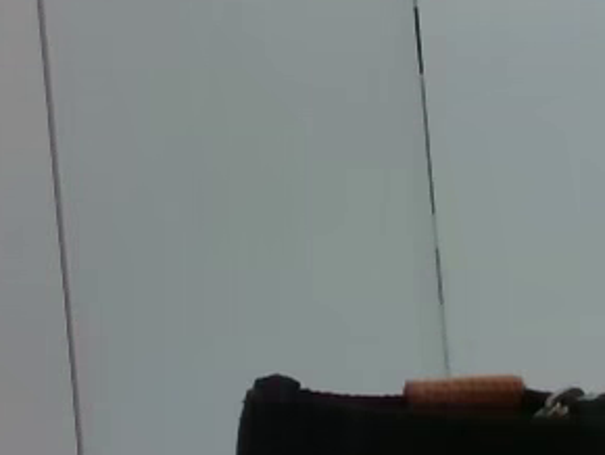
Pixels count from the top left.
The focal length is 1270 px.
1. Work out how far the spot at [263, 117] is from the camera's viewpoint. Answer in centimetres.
87.5 centimetres, roughly.
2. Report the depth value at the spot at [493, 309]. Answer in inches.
About 40.7 inches from the camera.
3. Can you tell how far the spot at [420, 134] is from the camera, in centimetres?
Approximately 105.4 centimetres.
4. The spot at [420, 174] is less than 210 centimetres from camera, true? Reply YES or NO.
YES
